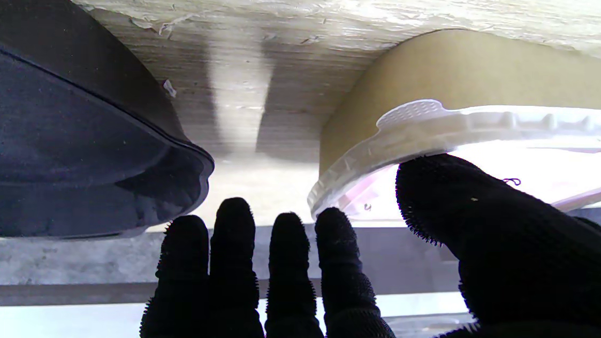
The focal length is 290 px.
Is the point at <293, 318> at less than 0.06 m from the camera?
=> No
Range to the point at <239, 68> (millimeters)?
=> About 109 mm
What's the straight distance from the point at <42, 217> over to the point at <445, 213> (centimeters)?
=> About 24.2 cm
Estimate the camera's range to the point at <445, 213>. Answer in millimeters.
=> About 71 mm
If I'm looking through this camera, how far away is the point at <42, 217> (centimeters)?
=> About 19.3 cm
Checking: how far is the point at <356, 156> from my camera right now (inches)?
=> About 3.9 in
